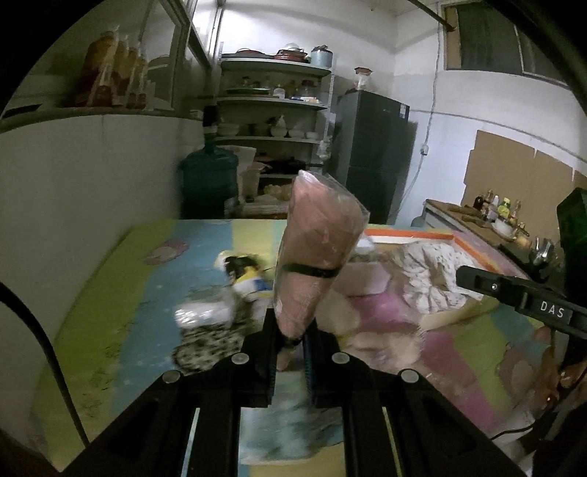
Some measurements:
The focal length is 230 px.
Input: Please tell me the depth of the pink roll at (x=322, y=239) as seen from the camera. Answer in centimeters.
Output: Approximately 7.0cm
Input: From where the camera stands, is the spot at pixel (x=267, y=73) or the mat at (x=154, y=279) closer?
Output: The mat at (x=154, y=279)
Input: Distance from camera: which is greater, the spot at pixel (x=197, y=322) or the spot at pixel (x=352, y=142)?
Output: The spot at pixel (x=352, y=142)
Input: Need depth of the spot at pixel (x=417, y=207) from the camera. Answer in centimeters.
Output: Approximately 194.8cm
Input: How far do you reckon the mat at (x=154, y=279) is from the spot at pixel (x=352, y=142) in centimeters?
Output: Approximately 189.1cm
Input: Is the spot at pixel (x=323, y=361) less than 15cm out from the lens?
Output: Yes
